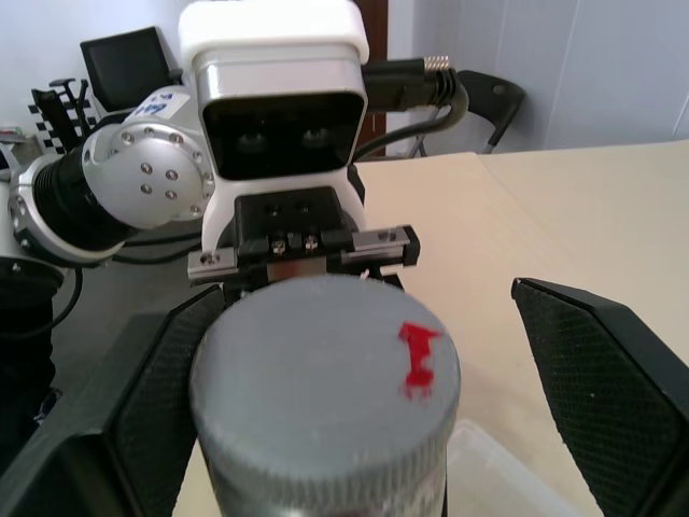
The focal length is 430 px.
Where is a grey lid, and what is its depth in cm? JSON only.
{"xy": [309, 420], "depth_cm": 6.5}
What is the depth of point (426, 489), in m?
0.068
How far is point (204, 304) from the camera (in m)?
0.084
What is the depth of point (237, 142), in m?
0.114
